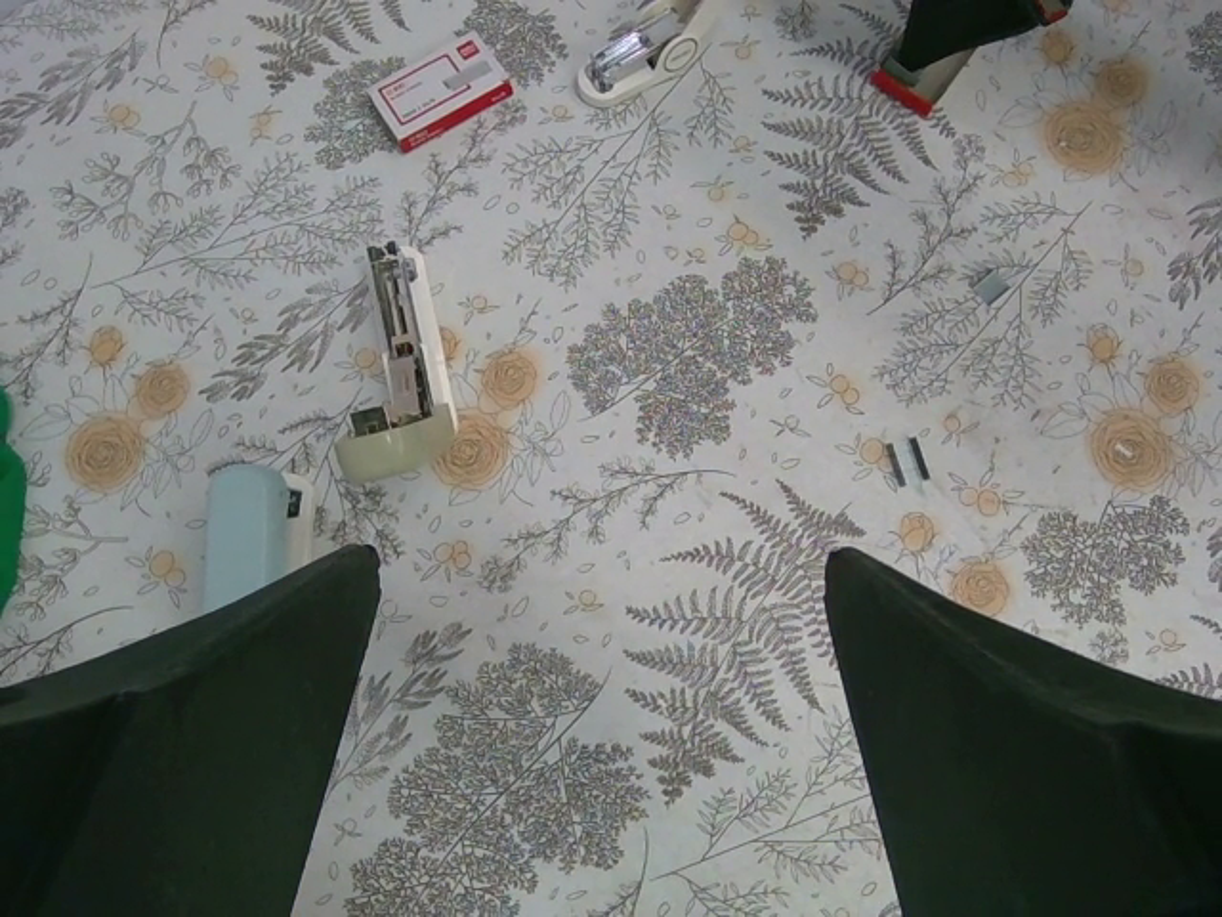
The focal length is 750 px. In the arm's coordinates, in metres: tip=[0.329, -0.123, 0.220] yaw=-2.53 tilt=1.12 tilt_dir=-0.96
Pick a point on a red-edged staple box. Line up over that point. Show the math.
Red-edged staple box: pixel (447, 86)
Going straight down, the gripper lands at: (605, 613)
Offset right in the image ≈ -0.084 m
Offset up in the image ≈ 0.272 m
Image right, in the arm's axes = (cos(yaw), sin(yaw)) = (cos(-2.53), sin(-2.53)) = (-0.819, -0.574)
Image up, in the arm's axes = (-sin(yaw), cos(yaw)) = (0.574, -0.819)
Move = offset right × image right + offset up × image up = -0.084 × (-0.819, -0.574) + 0.272 × (0.574, -0.819) = (0.225, -0.175) m
Target = tip + move = (0.329, -0.123) + (0.225, -0.175) = (0.554, -0.298) m
Distance to move = √(0.225² + (-0.175)²) = 0.285 m
Lined up before the move (within 0.02 m)? 0.285 ≥ 0.02, so no
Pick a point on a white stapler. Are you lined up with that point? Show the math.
White stapler: pixel (401, 434)
Going straight down, the gripper lands at: (605, 613)
Offset right in the image ≈ -0.068 m
Offset up in the image ≈ 0.054 m
Image right, in the arm's axes = (cos(yaw), sin(yaw)) = (cos(-2.53), sin(-2.53)) = (-0.819, -0.574)
Image up, in the arm's axes = (-sin(yaw), cos(yaw)) = (0.574, -0.819)
Move = offset right × image right + offset up × image up = -0.068 × (-0.819, -0.574) + 0.054 × (0.574, -0.819) = (0.087, -0.005) m
Target = tip + move = (0.329, -0.123) + (0.087, -0.005) = (0.416, -0.128) m
Distance to move = √(0.087² + (-0.005)²) = 0.087 m
Lined up (within 0.02 m)? 0.087 ≥ 0.02, so no
